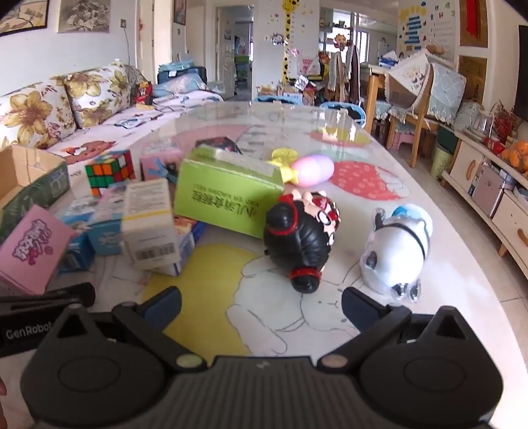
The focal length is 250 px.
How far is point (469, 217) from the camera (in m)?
1.034
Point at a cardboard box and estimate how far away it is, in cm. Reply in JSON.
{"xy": [149, 237], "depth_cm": 13.7}
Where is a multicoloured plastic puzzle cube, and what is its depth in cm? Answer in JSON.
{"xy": [112, 167], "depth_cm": 24.4}
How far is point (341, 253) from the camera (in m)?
0.196
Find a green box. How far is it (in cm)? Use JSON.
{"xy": [228, 189], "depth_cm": 17.9}
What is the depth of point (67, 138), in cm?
79.2
